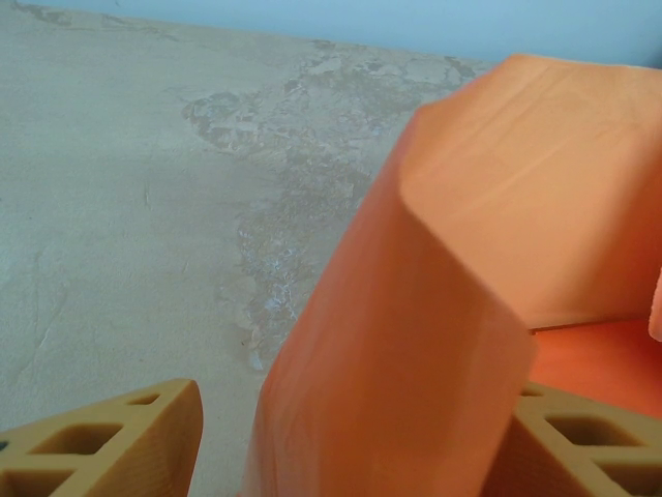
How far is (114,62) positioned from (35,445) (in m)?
0.389

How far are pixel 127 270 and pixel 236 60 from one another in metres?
0.257

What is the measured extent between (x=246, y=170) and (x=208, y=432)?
0.195 metres

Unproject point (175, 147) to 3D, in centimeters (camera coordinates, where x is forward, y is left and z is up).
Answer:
(32.2, 12.1, 7.9)

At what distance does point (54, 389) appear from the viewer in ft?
0.681

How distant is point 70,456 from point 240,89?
371mm

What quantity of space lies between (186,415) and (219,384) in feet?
0.491

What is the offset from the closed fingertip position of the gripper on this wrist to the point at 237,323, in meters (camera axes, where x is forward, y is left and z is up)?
(0.156, 0.056, -0.014)

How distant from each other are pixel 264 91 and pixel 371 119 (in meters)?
0.108

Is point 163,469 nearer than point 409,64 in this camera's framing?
Yes

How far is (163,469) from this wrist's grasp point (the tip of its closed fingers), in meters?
0.037

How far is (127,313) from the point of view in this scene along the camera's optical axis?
239mm

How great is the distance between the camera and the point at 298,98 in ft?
1.289

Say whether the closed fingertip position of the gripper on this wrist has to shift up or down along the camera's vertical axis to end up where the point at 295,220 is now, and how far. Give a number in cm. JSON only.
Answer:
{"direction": "up", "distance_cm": 5.4}

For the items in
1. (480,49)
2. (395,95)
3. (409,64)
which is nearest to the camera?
(395,95)

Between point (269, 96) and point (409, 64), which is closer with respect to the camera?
point (269, 96)

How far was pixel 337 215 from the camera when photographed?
0.318m

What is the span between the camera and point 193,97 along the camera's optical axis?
360 millimetres

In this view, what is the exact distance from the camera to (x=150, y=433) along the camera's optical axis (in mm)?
70

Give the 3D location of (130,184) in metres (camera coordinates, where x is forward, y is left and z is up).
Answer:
(0.292, 0.143, 0.044)

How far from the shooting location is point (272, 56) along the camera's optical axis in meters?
0.426

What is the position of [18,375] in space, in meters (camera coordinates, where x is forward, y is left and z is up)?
(0.208, 0.161, -0.067)

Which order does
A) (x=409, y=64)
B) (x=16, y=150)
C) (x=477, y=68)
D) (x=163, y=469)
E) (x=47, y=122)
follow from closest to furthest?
(x=163, y=469) < (x=16, y=150) < (x=47, y=122) < (x=409, y=64) < (x=477, y=68)

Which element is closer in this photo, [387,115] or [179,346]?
[179,346]

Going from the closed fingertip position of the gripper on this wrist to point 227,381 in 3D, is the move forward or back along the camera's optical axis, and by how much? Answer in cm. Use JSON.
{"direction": "forward", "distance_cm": 13.5}

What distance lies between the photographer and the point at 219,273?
26.7cm

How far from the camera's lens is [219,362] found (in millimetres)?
234
